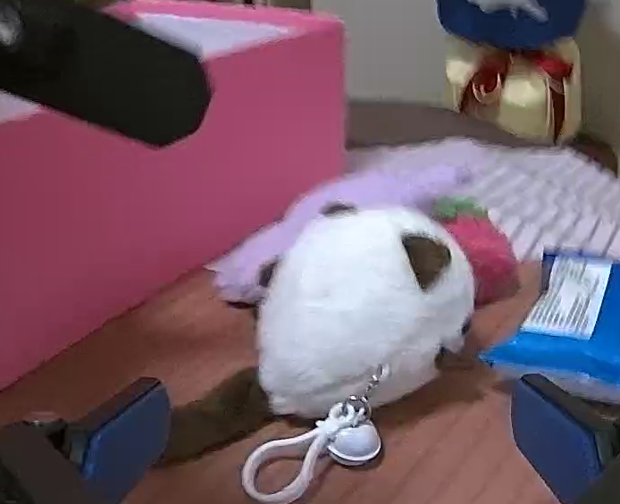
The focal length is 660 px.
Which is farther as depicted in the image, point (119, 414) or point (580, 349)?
point (580, 349)

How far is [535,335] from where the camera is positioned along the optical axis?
0.815 ft

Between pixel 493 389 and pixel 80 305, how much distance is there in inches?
7.23

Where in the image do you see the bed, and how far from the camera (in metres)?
(421,500), 0.215 metres

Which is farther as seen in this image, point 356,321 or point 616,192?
point 616,192

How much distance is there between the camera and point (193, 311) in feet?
1.041

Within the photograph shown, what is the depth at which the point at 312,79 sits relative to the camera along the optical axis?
38.5 centimetres

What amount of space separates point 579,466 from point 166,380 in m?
0.208

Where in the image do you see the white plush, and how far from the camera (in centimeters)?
(363, 313), 22.2 centimeters

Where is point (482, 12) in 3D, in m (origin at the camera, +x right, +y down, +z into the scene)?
(0.207, -0.289, 0.748)

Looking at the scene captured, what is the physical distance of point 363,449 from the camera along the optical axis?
0.738ft

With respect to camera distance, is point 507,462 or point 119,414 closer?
point 119,414

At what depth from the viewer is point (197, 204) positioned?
0.335 meters

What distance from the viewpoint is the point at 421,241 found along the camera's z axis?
227mm

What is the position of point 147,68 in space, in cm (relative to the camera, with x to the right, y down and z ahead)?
(-2.9, -3.3, 11.4)

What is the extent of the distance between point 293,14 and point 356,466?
0.298 m

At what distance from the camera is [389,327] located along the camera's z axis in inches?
8.73

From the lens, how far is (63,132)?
25.4 cm

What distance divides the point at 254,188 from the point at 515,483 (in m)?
0.217

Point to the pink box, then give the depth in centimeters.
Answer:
(81, 223), 27.7 centimeters
